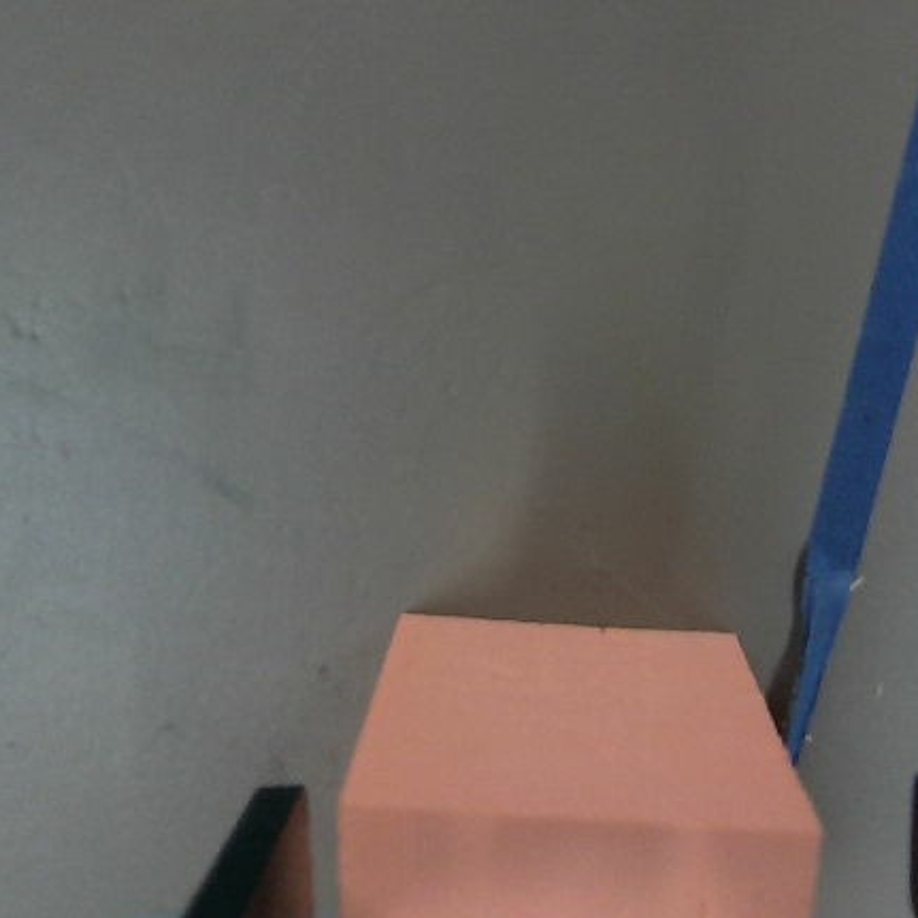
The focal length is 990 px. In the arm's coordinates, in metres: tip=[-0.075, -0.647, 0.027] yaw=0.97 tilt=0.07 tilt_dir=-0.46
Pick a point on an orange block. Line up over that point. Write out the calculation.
Orange block: pixel (565, 789)
Spot straight below the gripper: (603, 799)
Gap right in the picture ≈ -0.007 m
Gap up in the picture ≈ 0.018 m
Picture right, in the arm's axes = (cos(yaw), sin(yaw)) = (cos(0.97), sin(0.97)) = (0.565, 0.825)
Picture up, in the arm's axes = (-sin(yaw), cos(yaw)) = (-0.825, 0.565)
Move = gap right · picture right + gap up · picture up = -0.007 · (0.565, 0.825) + 0.018 · (-0.825, 0.565) = (-0.019, 0.004) m
New position = tip + move = (-0.075, -0.647) + (-0.019, 0.004) = (-0.094, -0.643) m
Length of the move = √((-0.019)² + 0.004²) = 0.019 m
Lined up before the move (within 0.02 m)? 0.019 < 0.02, so yes
